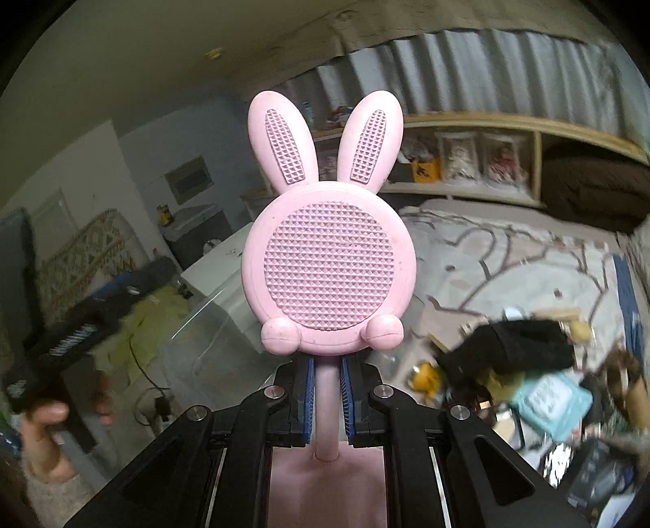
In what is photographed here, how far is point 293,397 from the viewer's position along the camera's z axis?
7.7 cm

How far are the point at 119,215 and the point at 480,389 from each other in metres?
1.53

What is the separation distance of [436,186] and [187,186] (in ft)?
6.04

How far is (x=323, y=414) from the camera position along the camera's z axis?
96 millimetres

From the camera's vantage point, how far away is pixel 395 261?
89 millimetres

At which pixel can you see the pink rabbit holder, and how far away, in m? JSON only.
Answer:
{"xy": [328, 260], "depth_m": 0.087}

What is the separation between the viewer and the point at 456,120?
0.61 metres

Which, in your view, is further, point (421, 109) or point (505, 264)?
point (421, 109)

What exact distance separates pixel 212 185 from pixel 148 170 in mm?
612

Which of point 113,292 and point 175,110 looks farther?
point 175,110

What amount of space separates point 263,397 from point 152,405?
0.82m

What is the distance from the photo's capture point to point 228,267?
507 millimetres

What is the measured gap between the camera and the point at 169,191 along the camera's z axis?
1.62 m

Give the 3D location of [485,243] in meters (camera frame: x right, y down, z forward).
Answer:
(0.398, -0.091, 0.538)

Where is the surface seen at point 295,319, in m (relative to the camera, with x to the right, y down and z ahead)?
(-0.011, 0.014, 0.088)

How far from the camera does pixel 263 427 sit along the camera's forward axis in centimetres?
6.1

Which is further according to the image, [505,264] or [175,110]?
[175,110]

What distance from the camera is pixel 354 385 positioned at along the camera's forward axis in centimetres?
8.2
